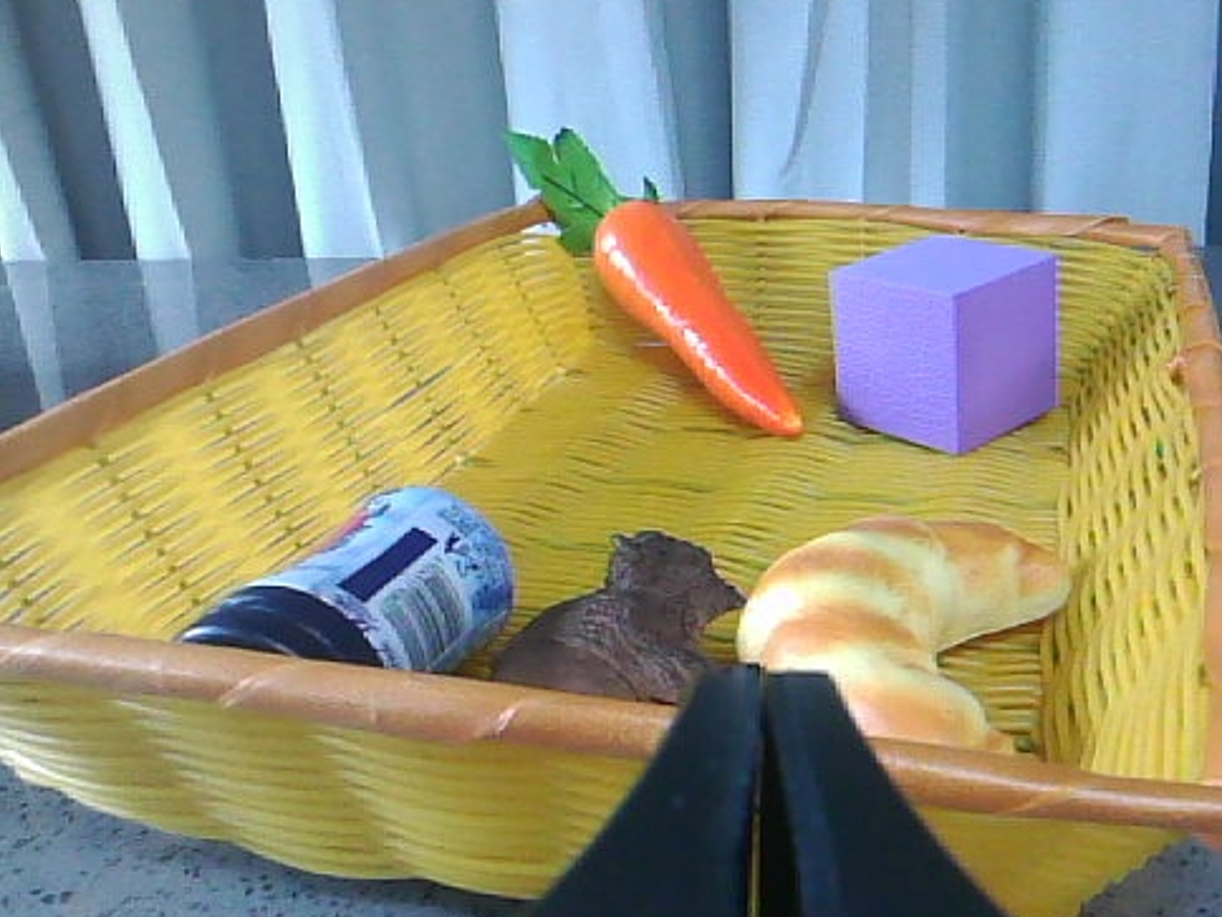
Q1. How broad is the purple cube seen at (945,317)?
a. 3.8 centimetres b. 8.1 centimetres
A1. b

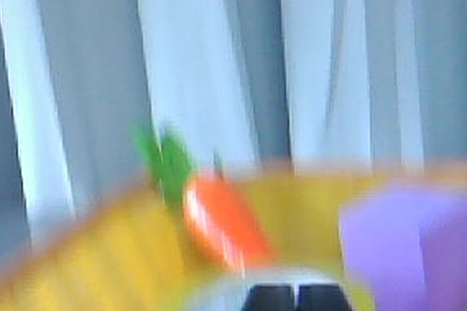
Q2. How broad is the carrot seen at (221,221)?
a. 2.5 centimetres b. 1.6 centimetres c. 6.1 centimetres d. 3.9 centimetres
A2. d

